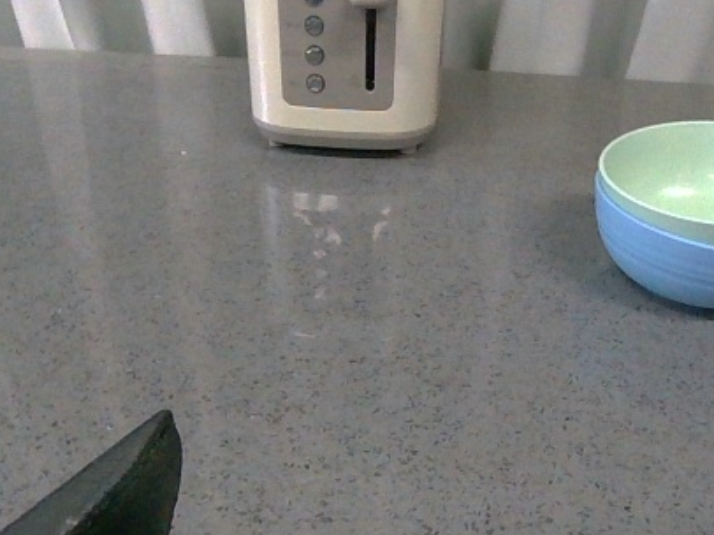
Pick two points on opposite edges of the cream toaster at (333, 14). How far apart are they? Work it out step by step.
Actual size ~ 14.2 cm
Edge pixels: (245, 14), (442, 14)
Size in the image = 442 - 245 = 197 px
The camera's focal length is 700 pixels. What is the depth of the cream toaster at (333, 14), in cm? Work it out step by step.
Depth = focal length * actual size / size in the image = 700 * 14.2 / 197 = 50.5 cm
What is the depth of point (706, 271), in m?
0.352
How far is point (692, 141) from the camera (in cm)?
44.0
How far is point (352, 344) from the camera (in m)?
0.355
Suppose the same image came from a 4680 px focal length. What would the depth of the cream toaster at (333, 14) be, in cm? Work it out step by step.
Depth = focal length * actual size / size in the image = 4680 * 14.2 / 197 = 337.3 cm
